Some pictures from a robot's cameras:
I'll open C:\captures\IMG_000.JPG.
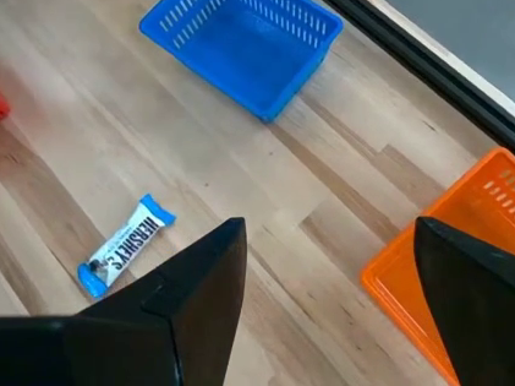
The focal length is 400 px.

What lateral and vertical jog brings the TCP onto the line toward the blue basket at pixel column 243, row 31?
Left 6.9 cm and up 4.1 cm

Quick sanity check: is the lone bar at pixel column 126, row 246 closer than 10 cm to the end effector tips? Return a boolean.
False

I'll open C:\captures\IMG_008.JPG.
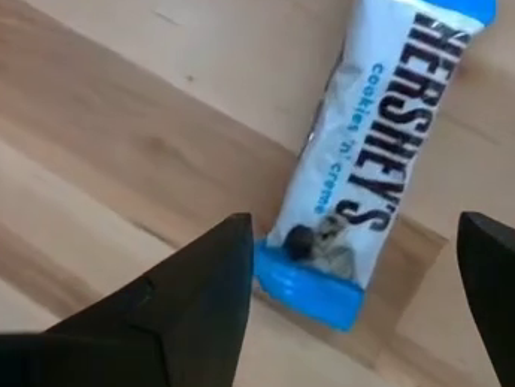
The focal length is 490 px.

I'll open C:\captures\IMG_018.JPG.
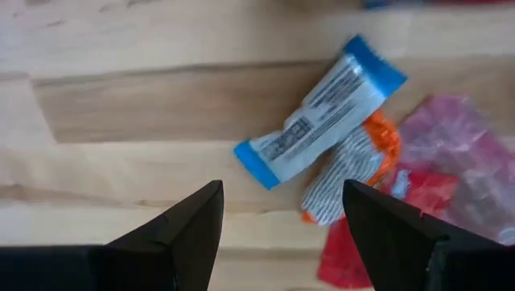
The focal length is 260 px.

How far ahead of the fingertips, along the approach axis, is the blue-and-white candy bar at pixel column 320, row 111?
2.8 cm

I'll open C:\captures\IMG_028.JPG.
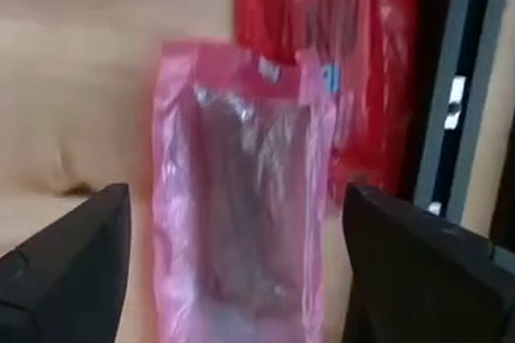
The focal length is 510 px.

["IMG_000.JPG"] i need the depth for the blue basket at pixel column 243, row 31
41.2 cm

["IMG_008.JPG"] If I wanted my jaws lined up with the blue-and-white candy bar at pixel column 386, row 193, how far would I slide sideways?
Right 0.6 cm

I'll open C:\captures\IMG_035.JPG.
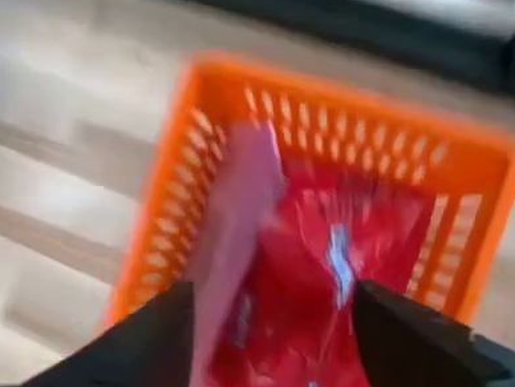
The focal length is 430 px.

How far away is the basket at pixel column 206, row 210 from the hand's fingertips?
6.5 cm

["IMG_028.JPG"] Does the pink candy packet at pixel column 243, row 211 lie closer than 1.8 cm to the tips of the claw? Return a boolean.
False

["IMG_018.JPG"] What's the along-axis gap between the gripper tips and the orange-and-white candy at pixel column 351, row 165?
2.8 cm

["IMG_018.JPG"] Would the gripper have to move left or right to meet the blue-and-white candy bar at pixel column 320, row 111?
Right

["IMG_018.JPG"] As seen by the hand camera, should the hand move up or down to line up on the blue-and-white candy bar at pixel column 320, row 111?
Up

